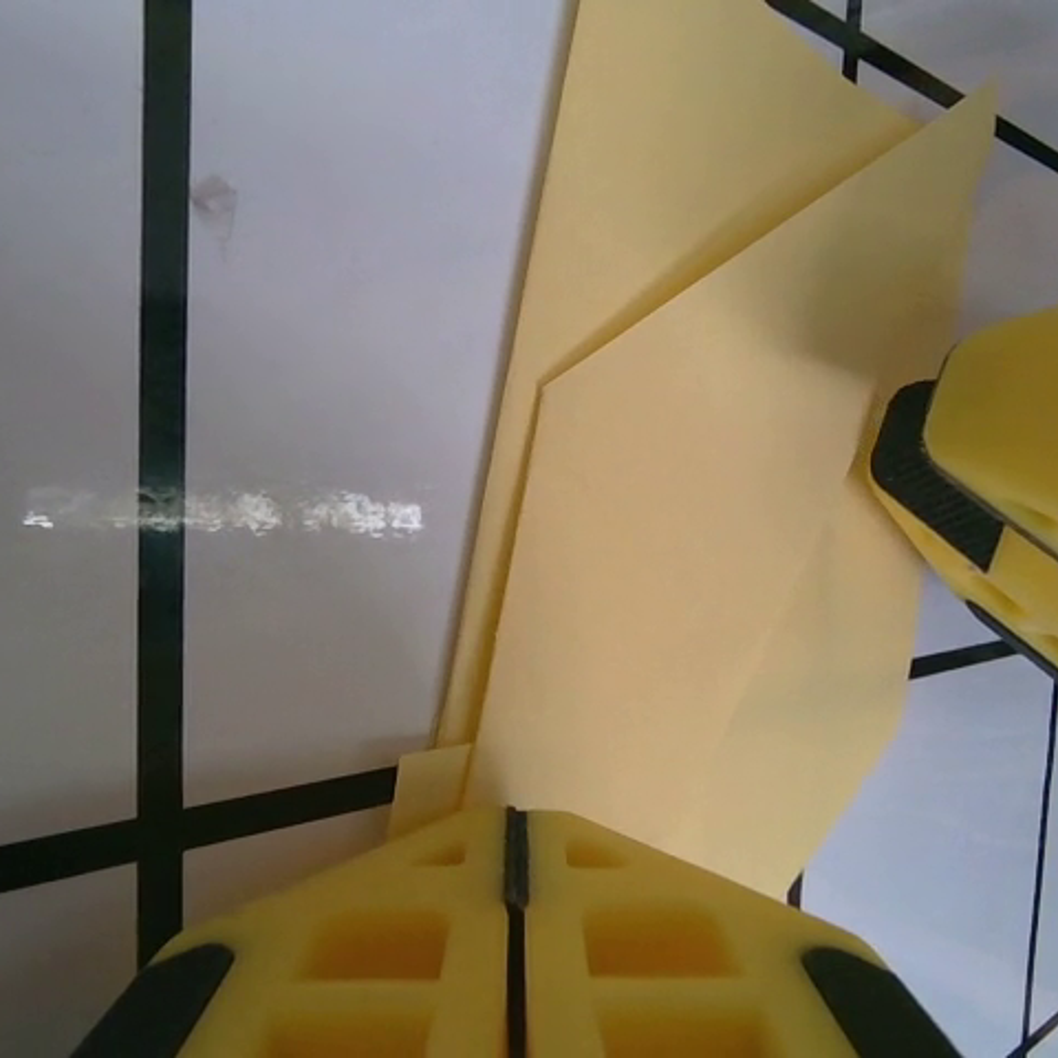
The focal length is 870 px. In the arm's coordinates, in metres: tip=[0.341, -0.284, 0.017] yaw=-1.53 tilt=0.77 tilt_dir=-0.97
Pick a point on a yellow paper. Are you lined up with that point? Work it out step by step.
Yellow paper: pixel (702, 126)
Spot straight below the gripper: (476, 829)
Gap right in the image ≈ 0.033 m
Gap up in the image ≈ 0.085 m
Image right, in the arm's axes = (cos(yaw), sin(yaw)) = (cos(-1.53), sin(-1.53)) = (0.041, -0.999)
Image up, in the arm's axes = (-sin(yaw), cos(yaw)) = (0.999, 0.041)
Move = gap right × image right + gap up × image up = 0.033 × (0.041, -0.999) + 0.085 × (0.999, 0.041) = (0.086, -0.029) m
New position = tip + move = (0.341, -0.284) + (0.086, -0.029) = (0.427, -0.313) m
Length of the move = √(0.086² + (-0.029)²) = 0.091 m
Lined up (within 0.02 m)? 0.091 ≥ 0.02, so no
